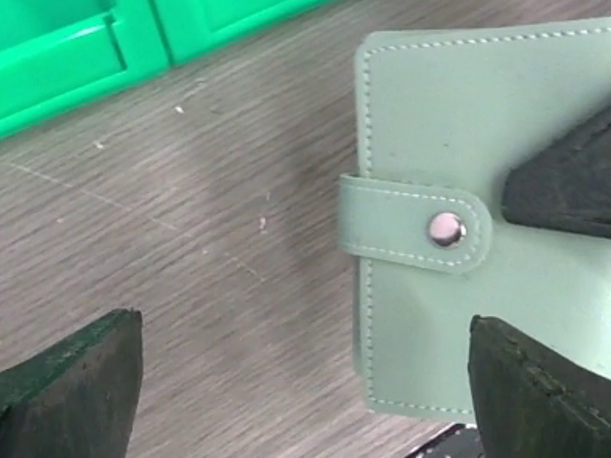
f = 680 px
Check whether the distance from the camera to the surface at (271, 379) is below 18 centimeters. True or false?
false
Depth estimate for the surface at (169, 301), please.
about 26.8 centimeters
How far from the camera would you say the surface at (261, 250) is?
about 27.6 centimeters
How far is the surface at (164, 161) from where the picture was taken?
about 27.1 centimeters
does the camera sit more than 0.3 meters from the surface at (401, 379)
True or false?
false
